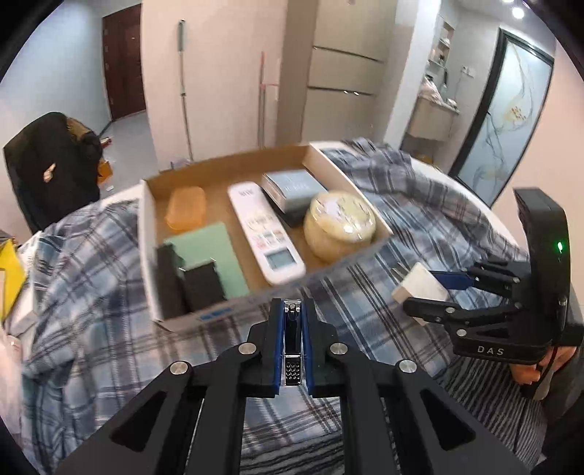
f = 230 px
The estimated depth of pixel x=123, y=104 from the camera is 2426 mm.
The estimated depth of the plaid blanket at x=420, y=234 from the camera is 270 mm.
Looking through the camera, the round yellow tin at x=339, y=225 is about 208 mm away.
Straight-line distance, the green card at x=212, y=252 to the orange case at x=185, y=208: 65 mm.
The actual distance between the grey-blue booklet at x=292, y=185 and the round yellow tin at x=339, y=225 is close to 77 mm.
Relative to the camera, the orange case at x=185, y=208 sits at a depth of 231 mm.
Checking the grey-blue booklet at x=292, y=185 against the cardboard box at x=258, y=277, the farther from the camera turns out to be the grey-blue booklet.
